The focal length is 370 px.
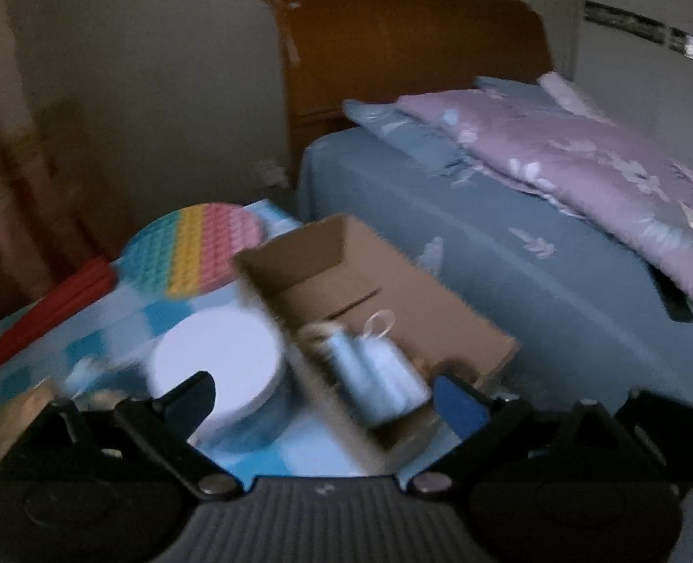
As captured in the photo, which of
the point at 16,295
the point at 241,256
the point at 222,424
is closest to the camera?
the point at 222,424

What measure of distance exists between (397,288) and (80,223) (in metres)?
0.614

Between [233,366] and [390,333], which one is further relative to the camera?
[390,333]

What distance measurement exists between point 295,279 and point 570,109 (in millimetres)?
1458

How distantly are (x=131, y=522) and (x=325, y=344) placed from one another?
0.255 m

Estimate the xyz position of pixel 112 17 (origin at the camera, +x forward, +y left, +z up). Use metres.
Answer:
(0.632, 0.611, 0.716)

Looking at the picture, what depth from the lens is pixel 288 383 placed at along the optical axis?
26.4 centimetres

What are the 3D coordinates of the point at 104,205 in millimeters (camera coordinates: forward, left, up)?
(802, 635, 207)

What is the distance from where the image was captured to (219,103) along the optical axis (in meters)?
0.977

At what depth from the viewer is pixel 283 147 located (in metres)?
1.190

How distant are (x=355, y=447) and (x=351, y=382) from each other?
0.051 m

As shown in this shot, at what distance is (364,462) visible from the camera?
0.729 feet

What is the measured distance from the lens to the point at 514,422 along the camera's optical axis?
78 millimetres

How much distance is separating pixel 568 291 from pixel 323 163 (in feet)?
2.399

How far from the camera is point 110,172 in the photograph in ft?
2.906

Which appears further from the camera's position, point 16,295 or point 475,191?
point 475,191

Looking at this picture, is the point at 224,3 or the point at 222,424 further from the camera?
the point at 224,3

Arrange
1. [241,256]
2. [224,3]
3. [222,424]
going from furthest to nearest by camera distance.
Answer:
1. [224,3]
2. [241,256]
3. [222,424]

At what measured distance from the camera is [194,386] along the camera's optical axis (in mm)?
110

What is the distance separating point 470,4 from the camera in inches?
47.01

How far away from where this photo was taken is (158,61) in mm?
793

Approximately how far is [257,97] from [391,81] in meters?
0.449

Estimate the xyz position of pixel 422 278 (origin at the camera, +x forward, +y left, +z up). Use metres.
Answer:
(0.307, -0.064, 0.003)
